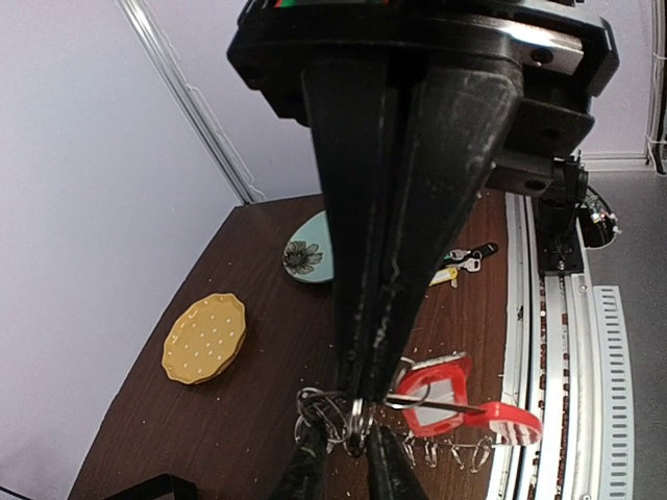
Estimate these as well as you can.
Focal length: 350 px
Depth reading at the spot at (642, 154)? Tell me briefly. The spot at (642, 154) lies at roughly 50.1 cm from the camera.
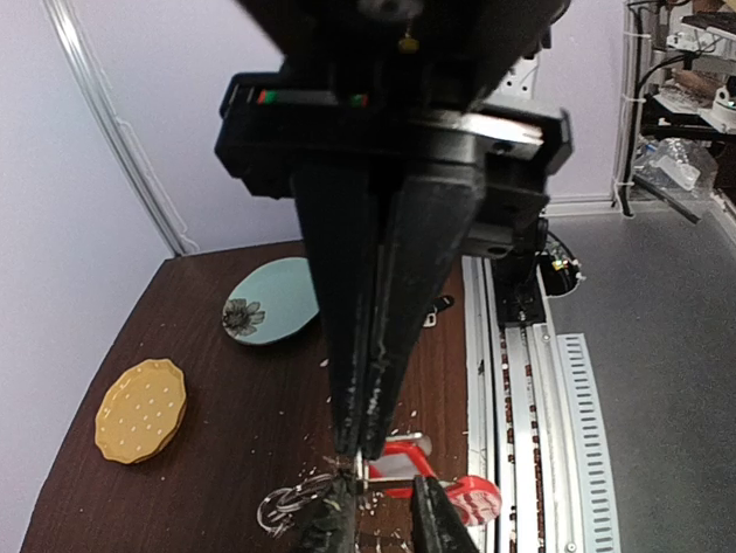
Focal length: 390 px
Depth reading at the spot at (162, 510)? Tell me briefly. The spot at (162, 510) lies at roughly 41.8 cm from the camera.
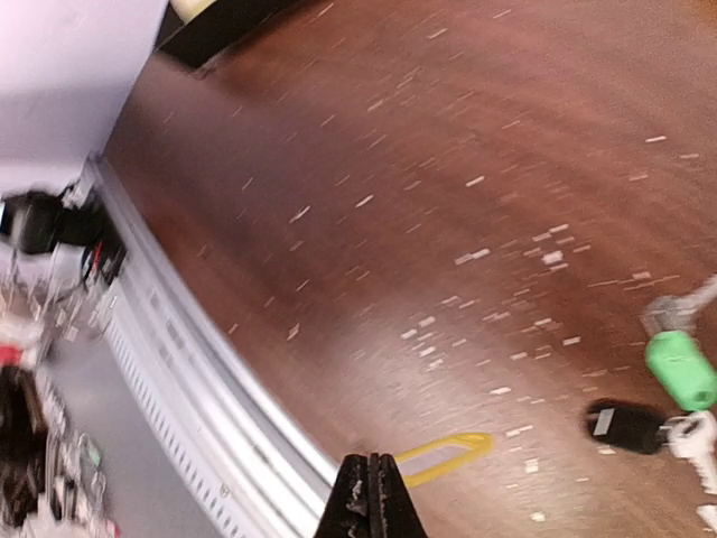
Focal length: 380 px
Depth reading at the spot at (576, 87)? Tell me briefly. The spot at (576, 87) lies at roughly 17.9 cm from the camera.
